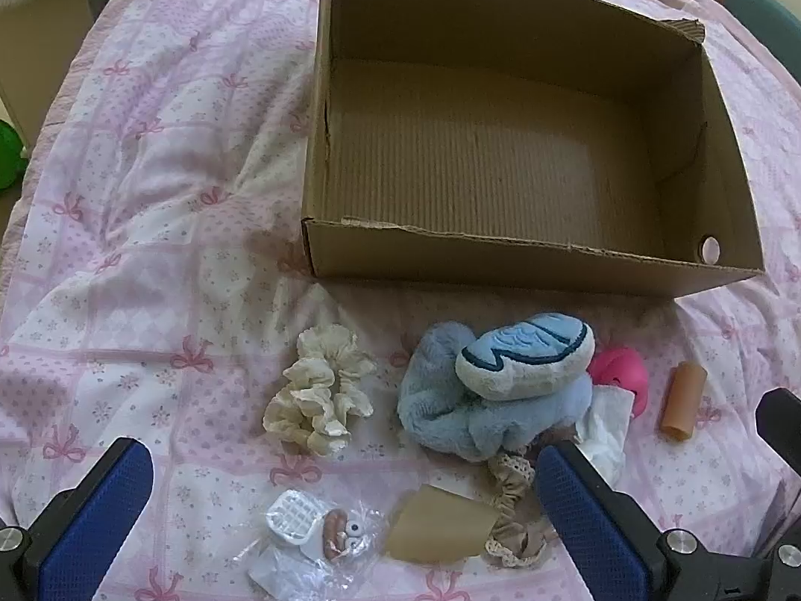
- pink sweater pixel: no pink sweater visible
- tan roll (x, y): <684, 399>
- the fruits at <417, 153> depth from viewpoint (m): not in frame
- cream scrunchie (x, y): <323, 399>
